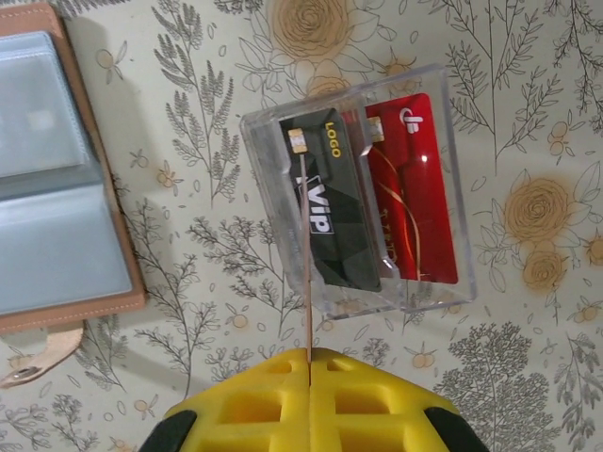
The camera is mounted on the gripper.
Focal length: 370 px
**Question:** If the camera stays put, does the red credit card at pixel x=417, y=223 need to go right or left to end up horizontally centred?
A. right
B. left
**Answer:** B

**Question:** Given the location of the black card at pixel x=340, y=240, what camera-frame translation (left/right, up/down, forward/back) would bring the red credit card at pixel x=417, y=223 to it?
A. right: 33 millimeters, down: 8 millimeters, forward: 13 millimeters
B. left: 33 millimeters, down: 8 millimeters, forward: 13 millimeters
**Answer:** B

**Question:** Is the red credit card at pixel x=417, y=223 narrow enough for a 40 millimeters grip?
A. No
B. Yes
**Answer:** B

